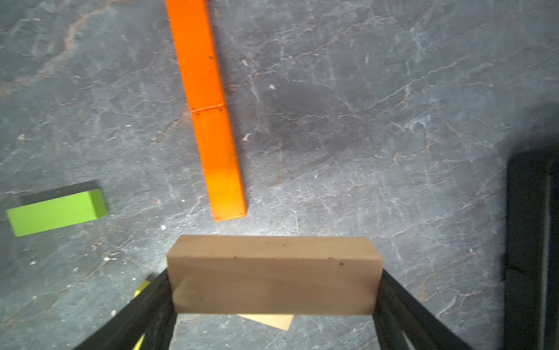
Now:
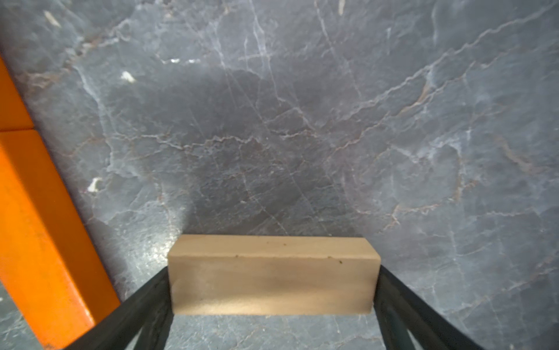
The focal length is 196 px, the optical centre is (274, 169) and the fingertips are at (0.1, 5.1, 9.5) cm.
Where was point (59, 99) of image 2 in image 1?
[240, 95]
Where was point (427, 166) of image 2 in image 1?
[409, 132]
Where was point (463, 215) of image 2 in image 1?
[431, 160]
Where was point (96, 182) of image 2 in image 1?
[248, 135]
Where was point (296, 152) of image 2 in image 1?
[345, 124]
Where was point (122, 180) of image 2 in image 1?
[260, 135]
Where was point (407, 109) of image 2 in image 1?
[398, 104]
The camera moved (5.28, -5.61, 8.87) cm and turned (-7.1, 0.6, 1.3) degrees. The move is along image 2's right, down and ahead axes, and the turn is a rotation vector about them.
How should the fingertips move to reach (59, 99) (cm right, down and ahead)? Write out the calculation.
Match in image 1: (240, 95)
Lens distortion: small
Corrected for the turn = (240, 95) rotated by (7.1, -0.6, -1.3) degrees = (234, 66)
Disparity in x = 234 - 59 = 175 px
Pixels from centre = 234 - 274 = -40 px
Depth = (focal length · move right - pixels from centre · move ahead) / disparity = (196 · 5.28 - (-40) · 8.87) / 175 = (1034.88 - (-354.8)) / 175 = 1389.68 / 175 = 7.9 cm
Right of the camera ≈ -8.7 cm
Down from the camera ≈ -2.6 cm
From the fingertips = (right, down, depth) - fingertips = (-8.7, -2.6, 7.9) - (0.1, 5.1, 9.5) = (-8.8, -7.7, -1.6) cm
Between the fingers? no
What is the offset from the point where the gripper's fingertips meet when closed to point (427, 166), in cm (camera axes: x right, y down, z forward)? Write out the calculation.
Match in image 1: (409, 132)
Lens distortion: small, but non-square pixels can throw off triangulation
Estimated depth ≈ 9.1 cm
Right of the camera = (x - centre x) · depth / focal length = (427 - 274) · 9.1 / 196 = 7.1 cm
Down from the camera = (y - centre y) · depth / focal length = (166 - 169) · 9.1 / 196 = -0.1 cm
From the fingertips = (right, down, depth) - fingertips = (7.1, -0.1, 9.1) - (0.1, 5.1, 9.5) = (7.0, -5.2, -0.4) cm
Between the fingers? no
